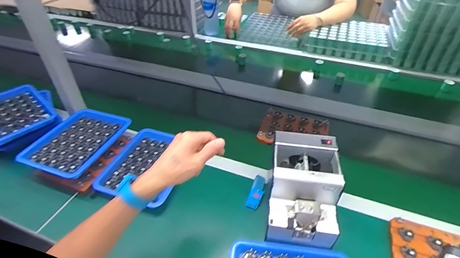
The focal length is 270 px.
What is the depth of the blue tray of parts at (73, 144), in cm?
70.1
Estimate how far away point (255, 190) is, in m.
0.614
